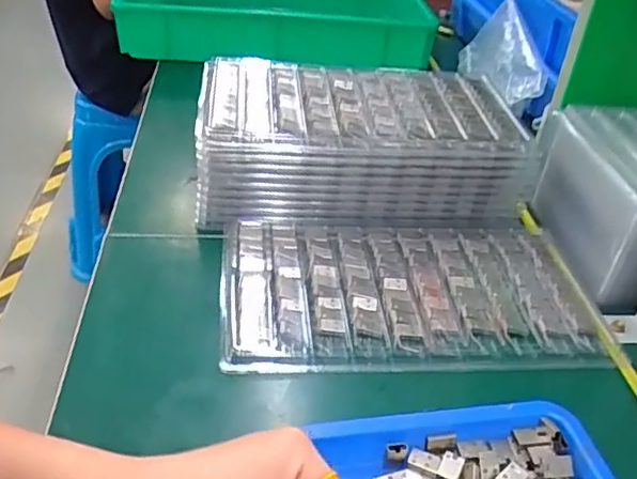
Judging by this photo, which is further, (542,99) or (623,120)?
(542,99)

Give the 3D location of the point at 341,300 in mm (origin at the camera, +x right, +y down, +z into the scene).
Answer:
(18, 47, 489)

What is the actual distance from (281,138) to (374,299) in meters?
0.159

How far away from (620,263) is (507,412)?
17.9cm

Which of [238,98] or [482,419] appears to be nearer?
[482,419]

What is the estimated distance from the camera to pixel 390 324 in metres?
0.476

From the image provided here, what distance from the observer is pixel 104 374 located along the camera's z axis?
43.1 cm

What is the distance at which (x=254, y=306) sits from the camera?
18.95 inches

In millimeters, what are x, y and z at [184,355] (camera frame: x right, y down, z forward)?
(-93, 80, 443)

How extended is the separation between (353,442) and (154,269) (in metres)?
0.238

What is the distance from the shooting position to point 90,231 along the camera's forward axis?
156.7cm

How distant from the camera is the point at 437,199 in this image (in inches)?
22.54

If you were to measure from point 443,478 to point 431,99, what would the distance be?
0.362 m

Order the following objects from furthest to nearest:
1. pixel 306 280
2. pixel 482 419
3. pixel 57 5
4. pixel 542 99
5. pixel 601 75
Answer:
pixel 57 5 → pixel 542 99 → pixel 601 75 → pixel 306 280 → pixel 482 419

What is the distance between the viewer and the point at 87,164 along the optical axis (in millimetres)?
1538

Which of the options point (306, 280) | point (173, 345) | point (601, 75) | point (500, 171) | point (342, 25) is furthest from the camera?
point (342, 25)

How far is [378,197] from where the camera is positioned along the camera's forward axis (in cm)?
56.8

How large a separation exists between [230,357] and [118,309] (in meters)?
0.112

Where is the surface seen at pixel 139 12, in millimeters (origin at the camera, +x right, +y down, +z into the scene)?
(-242, -307, 862)

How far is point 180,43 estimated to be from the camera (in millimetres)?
888

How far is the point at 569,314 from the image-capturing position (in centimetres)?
49.6

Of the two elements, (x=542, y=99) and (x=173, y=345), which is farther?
(x=542, y=99)

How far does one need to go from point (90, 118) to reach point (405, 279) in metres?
1.161
